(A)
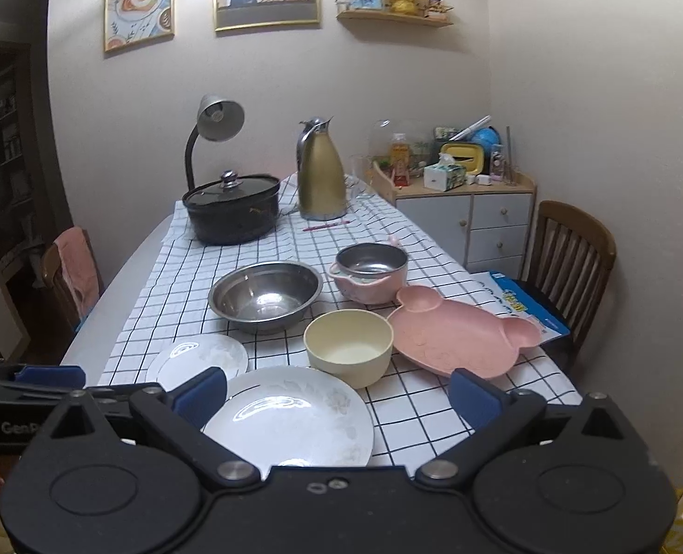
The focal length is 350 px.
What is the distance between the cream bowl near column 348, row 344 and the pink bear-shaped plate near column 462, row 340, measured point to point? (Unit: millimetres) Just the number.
166
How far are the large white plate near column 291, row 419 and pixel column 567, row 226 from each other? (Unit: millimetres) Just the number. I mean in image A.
1071
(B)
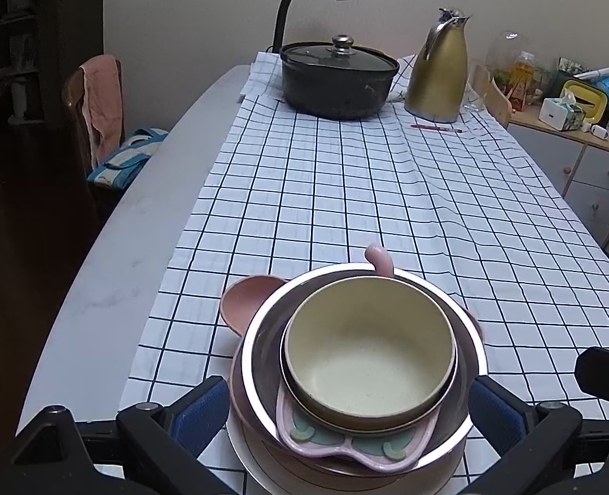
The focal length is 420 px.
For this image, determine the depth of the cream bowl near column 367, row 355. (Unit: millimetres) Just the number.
310
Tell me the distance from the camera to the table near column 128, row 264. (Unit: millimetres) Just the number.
478
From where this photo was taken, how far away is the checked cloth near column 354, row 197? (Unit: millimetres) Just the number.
639
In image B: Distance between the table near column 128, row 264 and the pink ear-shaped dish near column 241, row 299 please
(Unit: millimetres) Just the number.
184
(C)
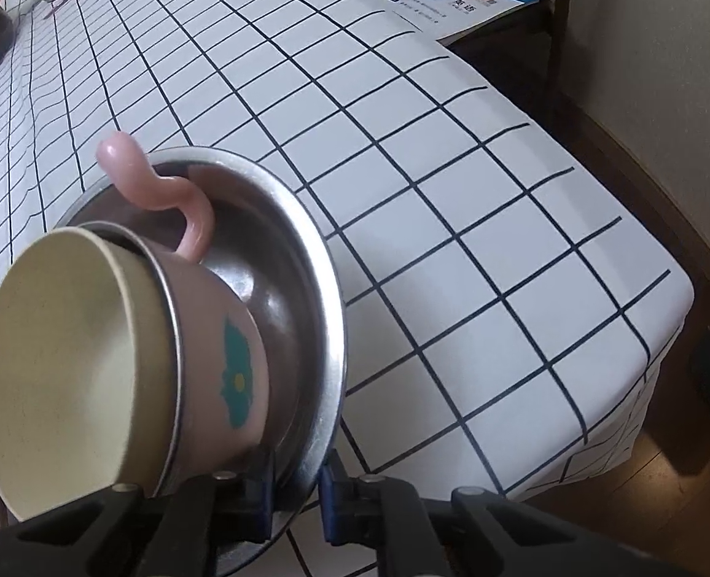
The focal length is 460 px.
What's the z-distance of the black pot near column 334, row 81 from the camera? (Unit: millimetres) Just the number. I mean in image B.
811
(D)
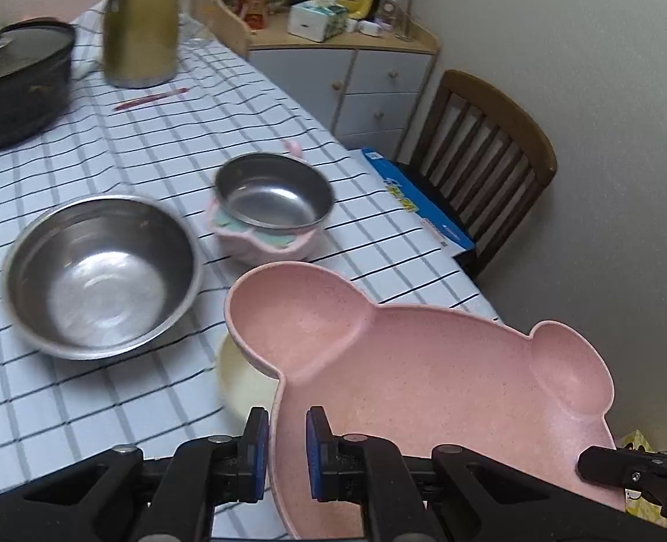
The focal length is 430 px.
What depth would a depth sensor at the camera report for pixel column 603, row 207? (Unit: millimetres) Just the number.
870
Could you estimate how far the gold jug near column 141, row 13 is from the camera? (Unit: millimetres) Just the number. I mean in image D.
552
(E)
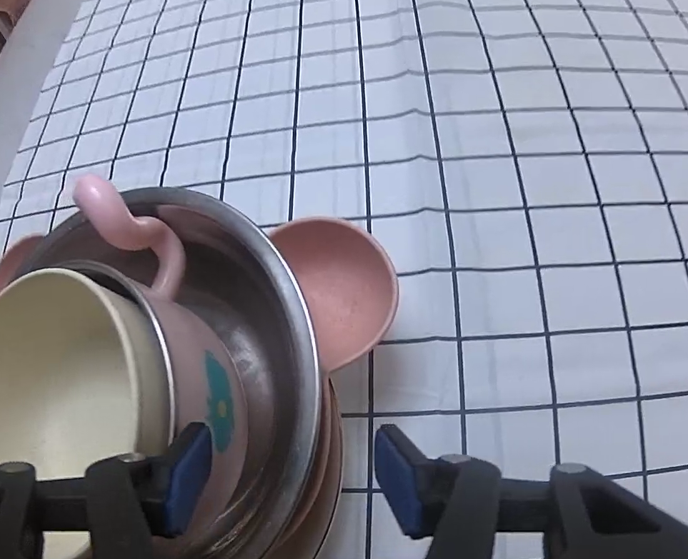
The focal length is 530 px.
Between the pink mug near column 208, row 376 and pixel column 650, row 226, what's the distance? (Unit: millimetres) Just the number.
256
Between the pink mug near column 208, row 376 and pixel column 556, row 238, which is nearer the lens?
pink mug near column 208, row 376
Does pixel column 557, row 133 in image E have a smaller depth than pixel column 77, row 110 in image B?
Yes.
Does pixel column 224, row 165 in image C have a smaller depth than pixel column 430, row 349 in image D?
Yes.
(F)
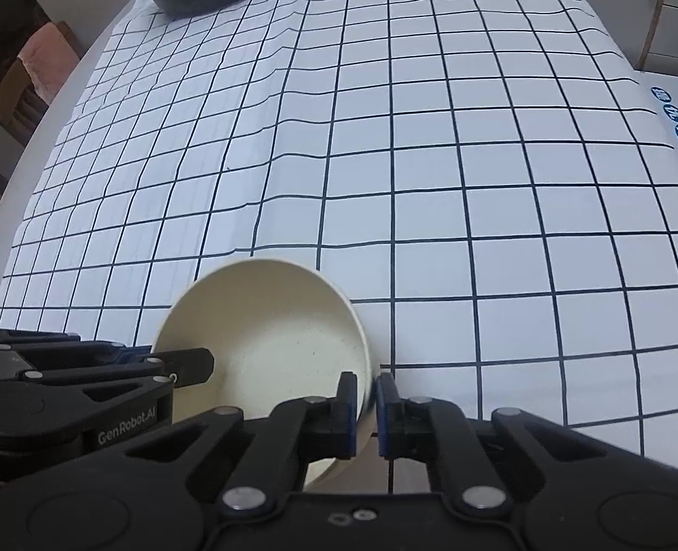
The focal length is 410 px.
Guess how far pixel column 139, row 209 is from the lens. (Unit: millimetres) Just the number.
322
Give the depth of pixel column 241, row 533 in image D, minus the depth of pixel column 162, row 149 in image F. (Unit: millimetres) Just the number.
-74
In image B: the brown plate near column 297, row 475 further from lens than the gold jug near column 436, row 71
No.
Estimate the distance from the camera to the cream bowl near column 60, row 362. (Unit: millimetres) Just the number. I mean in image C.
149
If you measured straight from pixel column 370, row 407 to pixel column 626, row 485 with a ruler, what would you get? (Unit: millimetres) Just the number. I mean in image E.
138
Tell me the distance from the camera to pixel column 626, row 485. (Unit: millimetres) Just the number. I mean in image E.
220
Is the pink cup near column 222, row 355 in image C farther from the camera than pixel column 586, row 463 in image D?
No.
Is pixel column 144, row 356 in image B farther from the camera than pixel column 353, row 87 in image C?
Yes.
